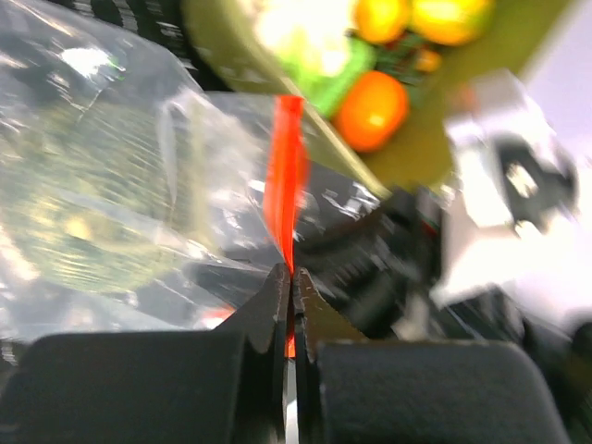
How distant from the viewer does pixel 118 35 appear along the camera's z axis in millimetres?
311

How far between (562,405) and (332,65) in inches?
10.61

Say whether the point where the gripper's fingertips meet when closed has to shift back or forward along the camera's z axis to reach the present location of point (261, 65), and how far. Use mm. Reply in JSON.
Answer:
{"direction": "forward", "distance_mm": 62}

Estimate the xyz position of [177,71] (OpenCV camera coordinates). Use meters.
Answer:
(-0.113, -0.145, 0.338)

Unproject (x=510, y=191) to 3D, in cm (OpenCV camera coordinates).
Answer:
(6.3, -1.0, 10.5)

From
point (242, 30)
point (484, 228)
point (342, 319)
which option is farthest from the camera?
point (242, 30)

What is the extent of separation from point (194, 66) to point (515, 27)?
32.9cm

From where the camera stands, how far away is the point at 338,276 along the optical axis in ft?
0.495

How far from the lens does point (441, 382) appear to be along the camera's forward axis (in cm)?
3.2

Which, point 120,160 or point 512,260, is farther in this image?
point 120,160

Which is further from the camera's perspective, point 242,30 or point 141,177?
point 141,177

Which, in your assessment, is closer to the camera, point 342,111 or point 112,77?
point 112,77

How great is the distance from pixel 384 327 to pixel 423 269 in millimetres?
30

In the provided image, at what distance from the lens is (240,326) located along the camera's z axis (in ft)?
0.271

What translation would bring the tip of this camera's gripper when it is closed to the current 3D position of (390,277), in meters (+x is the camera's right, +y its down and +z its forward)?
(0.037, 0.001, -0.012)

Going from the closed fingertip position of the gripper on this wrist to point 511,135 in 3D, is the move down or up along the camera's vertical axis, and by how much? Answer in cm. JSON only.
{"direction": "up", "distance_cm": 4.4}

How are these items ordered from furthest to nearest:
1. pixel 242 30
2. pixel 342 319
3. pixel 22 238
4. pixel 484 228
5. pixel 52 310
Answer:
pixel 52 310, pixel 22 238, pixel 242 30, pixel 484 228, pixel 342 319

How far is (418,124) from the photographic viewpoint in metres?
0.386

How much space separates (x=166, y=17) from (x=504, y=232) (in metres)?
0.340

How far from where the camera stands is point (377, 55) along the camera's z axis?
0.385 metres

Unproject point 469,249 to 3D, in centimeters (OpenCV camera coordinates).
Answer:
(5.9, 0.8, 12.3)

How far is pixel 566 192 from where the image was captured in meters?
0.099

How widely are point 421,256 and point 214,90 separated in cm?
29.6

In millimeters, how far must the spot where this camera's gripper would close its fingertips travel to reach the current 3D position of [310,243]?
40

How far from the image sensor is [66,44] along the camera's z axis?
11.59 inches

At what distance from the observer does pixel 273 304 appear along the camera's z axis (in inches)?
3.85

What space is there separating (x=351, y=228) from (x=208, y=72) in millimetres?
265
